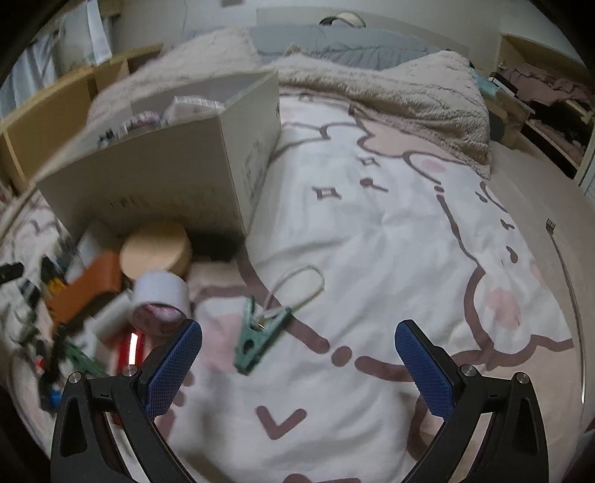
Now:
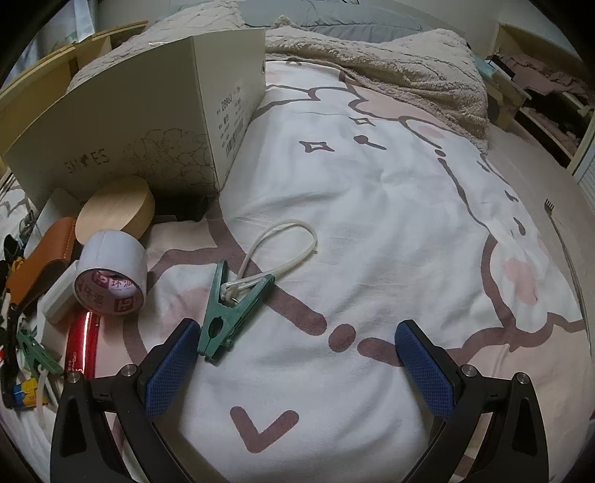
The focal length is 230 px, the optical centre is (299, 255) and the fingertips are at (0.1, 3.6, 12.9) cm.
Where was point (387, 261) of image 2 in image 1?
[379, 296]
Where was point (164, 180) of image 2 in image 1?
[197, 223]
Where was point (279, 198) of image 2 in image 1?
[295, 245]
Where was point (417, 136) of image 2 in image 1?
[418, 173]
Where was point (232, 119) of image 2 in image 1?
[254, 172]
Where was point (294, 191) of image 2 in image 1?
[307, 239]
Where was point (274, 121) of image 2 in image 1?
[290, 166]
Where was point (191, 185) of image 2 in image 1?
[221, 230]
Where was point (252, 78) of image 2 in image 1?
[268, 125]
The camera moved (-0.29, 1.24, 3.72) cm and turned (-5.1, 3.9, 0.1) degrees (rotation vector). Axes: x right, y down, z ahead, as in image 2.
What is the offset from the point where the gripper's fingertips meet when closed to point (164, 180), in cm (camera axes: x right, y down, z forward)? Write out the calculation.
Match in image 1: (197, 223)
Lens distortion: too large to triangulate
Depth by eye ≈ 14.2 cm
Right of the camera ≈ -9.9 cm
Down from the camera ≈ -5.5 cm
Offset = (right, down, depth) − fingertips = (-9.9, -5.5, 14.2) − (0.1, 3.6, 12.9) = (-10.0, -9.1, 1.3) cm
Between the fingers? no
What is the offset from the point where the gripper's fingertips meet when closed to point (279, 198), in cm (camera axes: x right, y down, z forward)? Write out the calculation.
Match in image 1: (295, 245)
Lens distortion: too large to triangulate
Depth by eye ≈ 14.9 cm
Right of the camera = (x − centre x) × depth / focal length = (279 − 299) × 14.9 / 230 = -1.3 cm
Down from the camera = (y − centre y) × depth / focal length = (198 − 255) × 14.9 / 230 = -3.7 cm
Offset = (right, down, depth) − fingertips = (-1.3, -3.7, 14.9) − (0.1, 3.6, 12.9) = (-1.4, -7.3, 2.0) cm
Between the fingers? no
